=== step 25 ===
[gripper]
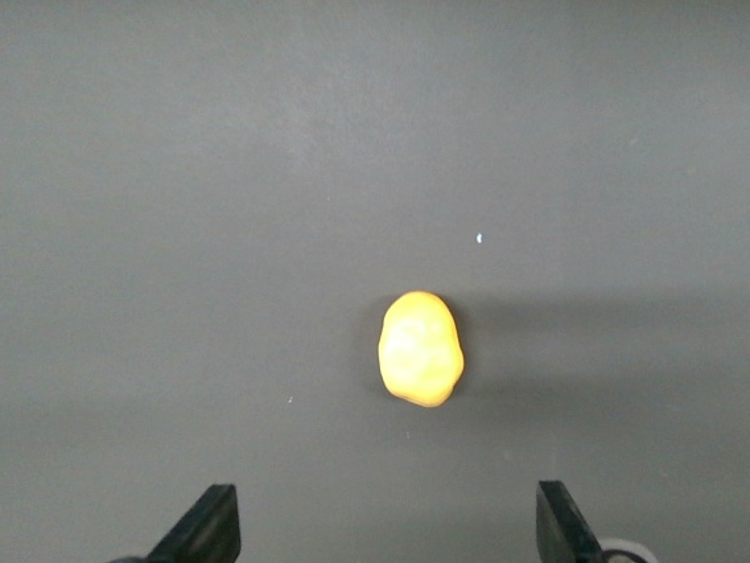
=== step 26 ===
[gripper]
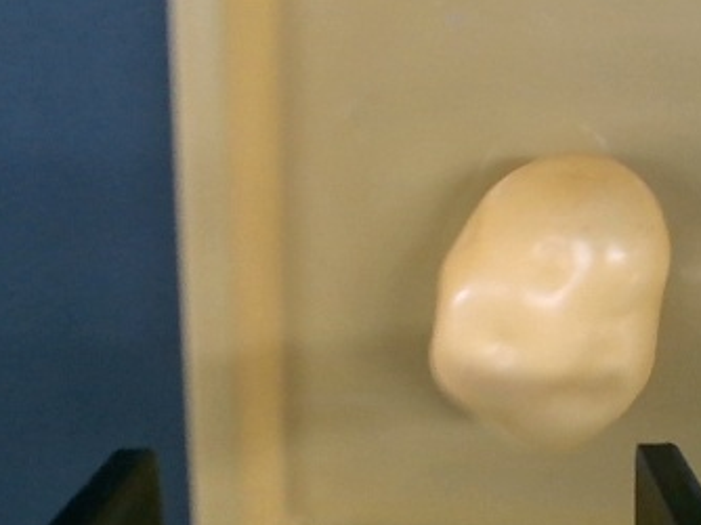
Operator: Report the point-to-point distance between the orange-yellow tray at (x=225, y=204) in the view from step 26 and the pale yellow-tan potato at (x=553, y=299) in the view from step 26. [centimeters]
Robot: Between the orange-yellow tray at (x=225, y=204) in the view from step 26 and the pale yellow-tan potato at (x=553, y=299) in the view from step 26, the distance is 10.4 cm.
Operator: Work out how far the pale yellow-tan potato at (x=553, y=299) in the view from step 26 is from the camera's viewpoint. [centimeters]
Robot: The picture puts the pale yellow-tan potato at (x=553, y=299) in the view from step 26 at a depth of 23.9 cm.
